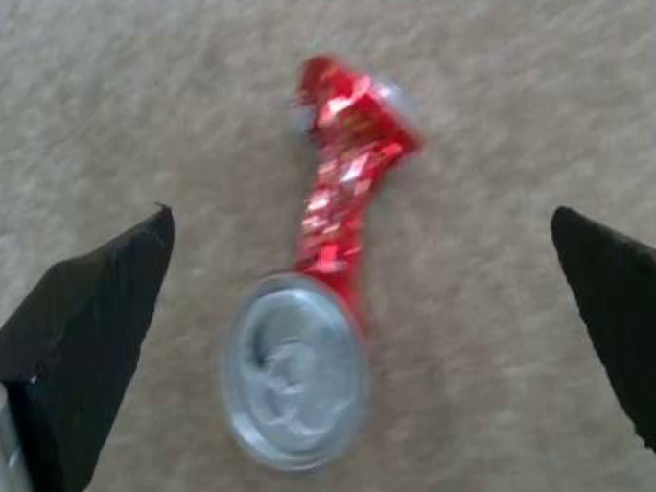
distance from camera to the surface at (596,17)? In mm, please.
225 millimeters
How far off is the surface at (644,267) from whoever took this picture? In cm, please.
9.1 centimeters
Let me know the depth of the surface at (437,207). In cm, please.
20.4 centimeters
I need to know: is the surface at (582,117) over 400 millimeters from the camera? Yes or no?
No
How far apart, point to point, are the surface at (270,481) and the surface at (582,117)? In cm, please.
18.1 centimeters
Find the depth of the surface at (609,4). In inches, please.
8.9 inches
